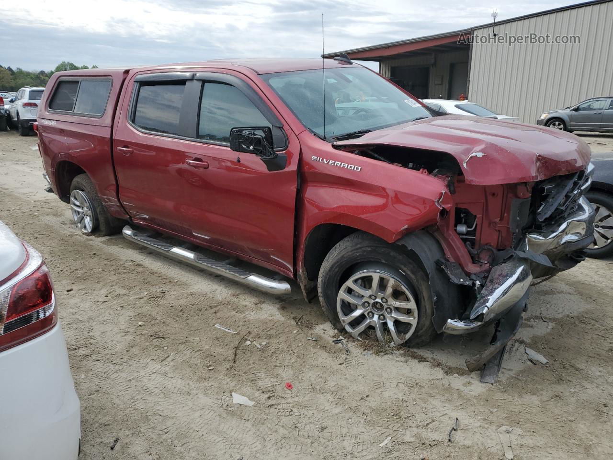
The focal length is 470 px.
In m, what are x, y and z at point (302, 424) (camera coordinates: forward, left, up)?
(2.61, 0.02, -1.07)

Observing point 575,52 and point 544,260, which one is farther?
point 575,52

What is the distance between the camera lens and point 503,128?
3393 mm

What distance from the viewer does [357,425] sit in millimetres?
2582

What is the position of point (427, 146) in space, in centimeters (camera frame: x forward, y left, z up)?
(285, -73, 50)

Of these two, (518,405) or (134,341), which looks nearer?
(518,405)

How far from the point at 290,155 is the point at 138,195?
6.72 ft

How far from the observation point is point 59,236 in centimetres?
585

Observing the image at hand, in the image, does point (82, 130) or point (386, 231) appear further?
point (82, 130)

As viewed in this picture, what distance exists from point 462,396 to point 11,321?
7.71ft

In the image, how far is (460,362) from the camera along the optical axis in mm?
3121

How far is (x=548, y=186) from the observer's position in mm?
3129

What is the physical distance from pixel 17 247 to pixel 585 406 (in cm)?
297

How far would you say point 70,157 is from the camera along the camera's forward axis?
17.6 feet

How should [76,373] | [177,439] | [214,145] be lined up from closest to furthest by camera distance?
[177,439]
[76,373]
[214,145]

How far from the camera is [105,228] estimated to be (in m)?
5.62

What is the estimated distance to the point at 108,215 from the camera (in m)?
5.50

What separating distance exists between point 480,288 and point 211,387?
1738 mm

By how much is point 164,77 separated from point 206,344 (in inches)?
95.1

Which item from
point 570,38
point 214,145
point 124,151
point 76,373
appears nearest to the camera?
point 76,373

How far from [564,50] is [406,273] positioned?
18.0m

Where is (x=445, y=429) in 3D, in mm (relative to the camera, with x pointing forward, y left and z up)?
(2537, -744, -1063)

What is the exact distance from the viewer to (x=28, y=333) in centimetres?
173
